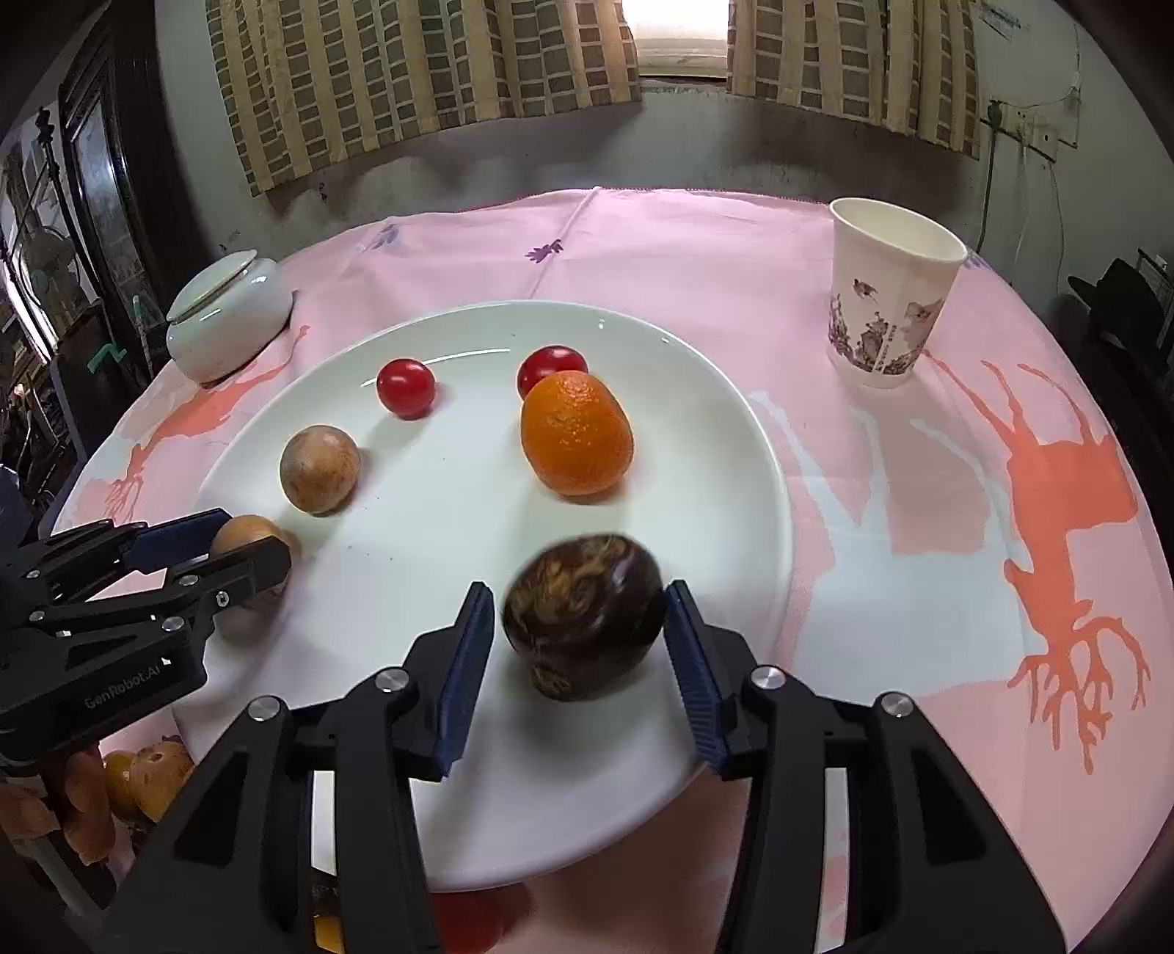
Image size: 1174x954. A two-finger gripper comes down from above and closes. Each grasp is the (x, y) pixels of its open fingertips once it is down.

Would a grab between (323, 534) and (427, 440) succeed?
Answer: No

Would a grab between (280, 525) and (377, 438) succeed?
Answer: Yes

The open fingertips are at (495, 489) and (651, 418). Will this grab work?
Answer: Yes

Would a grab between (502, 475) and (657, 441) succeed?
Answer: Yes

